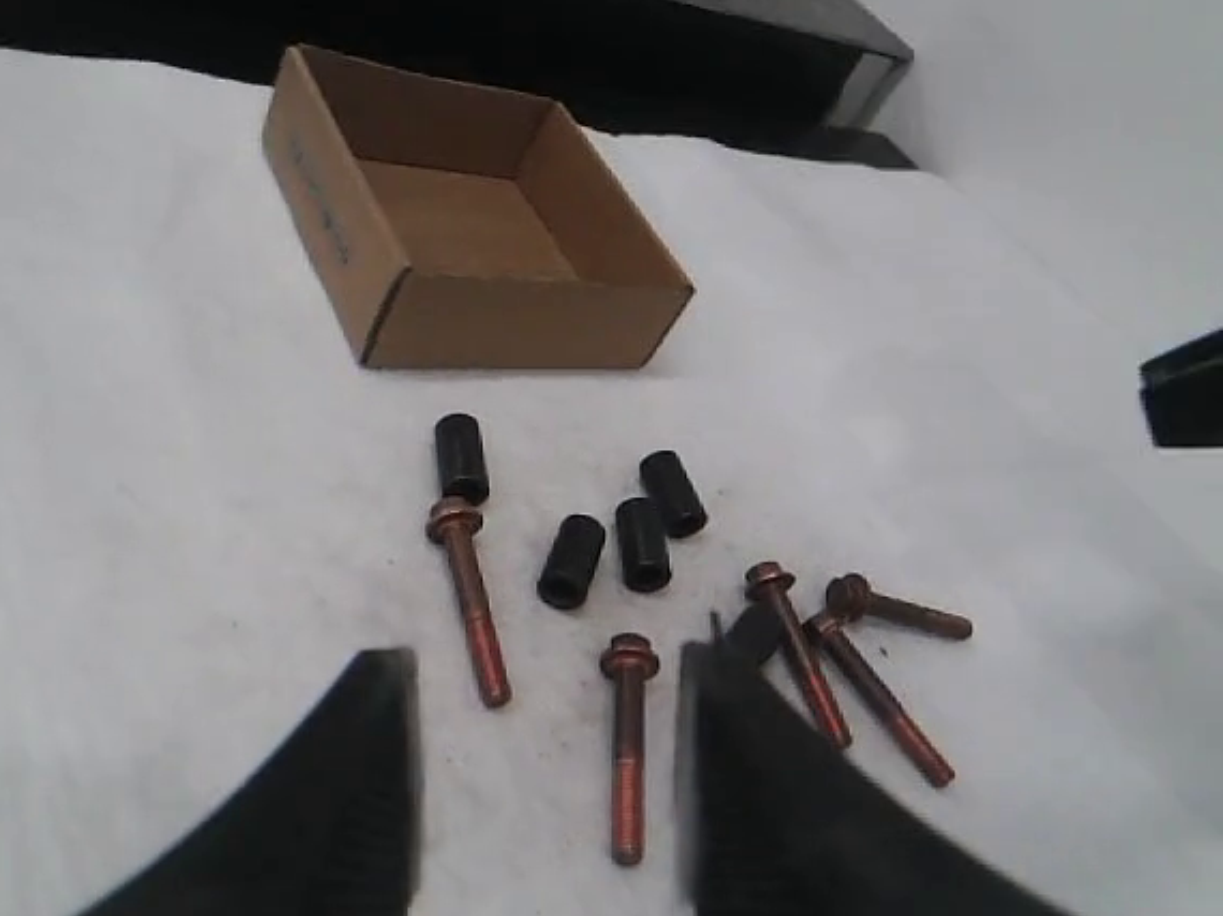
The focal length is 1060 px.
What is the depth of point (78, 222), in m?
0.411
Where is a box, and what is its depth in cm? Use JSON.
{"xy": [475, 230], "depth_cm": 51.6}
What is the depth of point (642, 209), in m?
0.601
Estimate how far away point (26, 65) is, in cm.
46.4
